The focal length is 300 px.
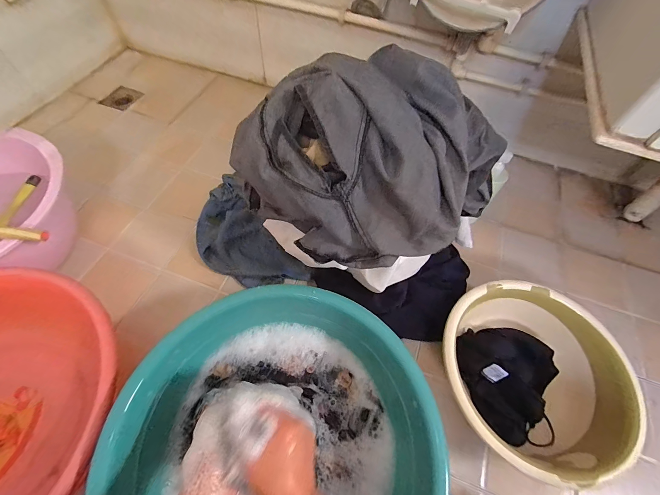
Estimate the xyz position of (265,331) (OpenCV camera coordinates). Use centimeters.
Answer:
(-11.5, 14.8, 53.6)

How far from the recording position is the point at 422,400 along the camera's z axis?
0.422m

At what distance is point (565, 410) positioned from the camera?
552mm

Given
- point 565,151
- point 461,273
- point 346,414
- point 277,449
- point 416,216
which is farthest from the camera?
point 565,151

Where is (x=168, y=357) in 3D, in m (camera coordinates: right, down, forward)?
(-0.231, 0.157, 0.434)

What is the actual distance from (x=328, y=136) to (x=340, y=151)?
0.025 m

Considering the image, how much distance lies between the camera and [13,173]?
744 mm

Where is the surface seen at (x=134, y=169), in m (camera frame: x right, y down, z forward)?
(-0.528, -0.211, 0.822)

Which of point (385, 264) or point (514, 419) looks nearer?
point (385, 264)

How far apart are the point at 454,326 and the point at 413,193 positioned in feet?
0.930

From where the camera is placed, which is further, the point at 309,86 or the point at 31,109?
the point at 31,109

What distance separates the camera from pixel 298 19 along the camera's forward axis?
885mm

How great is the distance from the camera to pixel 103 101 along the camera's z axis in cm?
102.8

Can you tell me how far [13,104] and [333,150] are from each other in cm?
108.9

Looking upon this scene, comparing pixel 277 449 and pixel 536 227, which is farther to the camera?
pixel 536 227

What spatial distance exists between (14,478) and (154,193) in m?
0.598

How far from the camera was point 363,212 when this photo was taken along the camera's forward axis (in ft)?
1.401

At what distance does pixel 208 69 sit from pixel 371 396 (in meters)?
1.202

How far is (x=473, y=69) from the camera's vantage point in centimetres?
80.8

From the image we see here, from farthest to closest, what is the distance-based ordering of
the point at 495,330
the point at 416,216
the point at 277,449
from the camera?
the point at 495,330, the point at 416,216, the point at 277,449

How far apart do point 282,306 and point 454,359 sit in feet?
1.005

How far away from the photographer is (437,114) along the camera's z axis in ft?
1.359

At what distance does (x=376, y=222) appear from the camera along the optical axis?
431 mm
